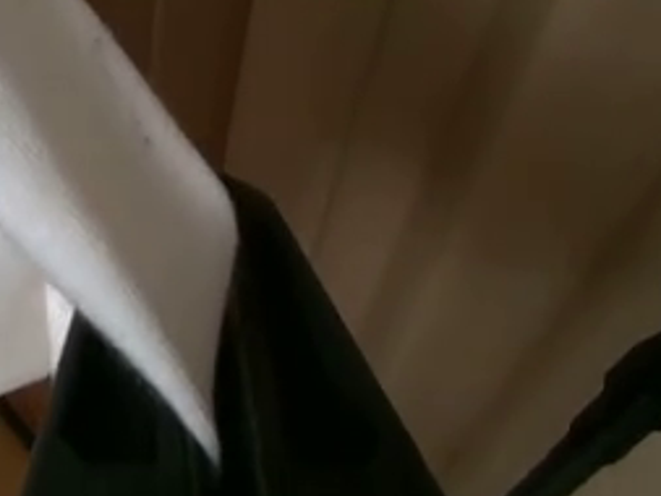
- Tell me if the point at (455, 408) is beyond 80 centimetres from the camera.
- yes
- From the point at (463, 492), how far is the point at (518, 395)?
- around 25.5 centimetres
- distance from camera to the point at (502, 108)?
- around 71.0 centimetres
